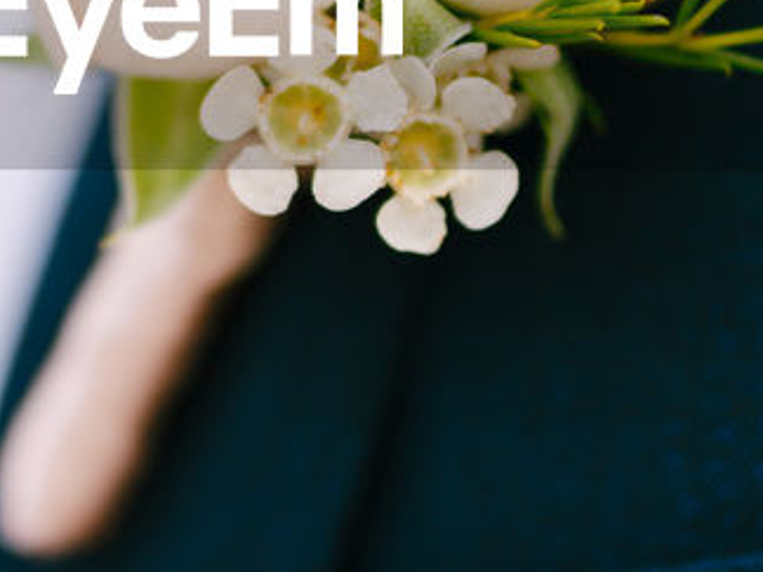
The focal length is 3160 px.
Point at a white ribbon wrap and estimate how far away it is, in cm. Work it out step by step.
Location: (118, 370)
Opposite edges: (15, 551), (224, 177)
Size in pixels = √((224 - 15)² + (551 - 177)²) = 428 px
True size ≈ 4.2 cm
Depth = focal length × true size / size in pixels = 3160 × 4.2 / 428 = 31.0 cm
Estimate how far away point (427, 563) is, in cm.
31.1
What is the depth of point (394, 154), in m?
0.260
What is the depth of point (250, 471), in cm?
31.3
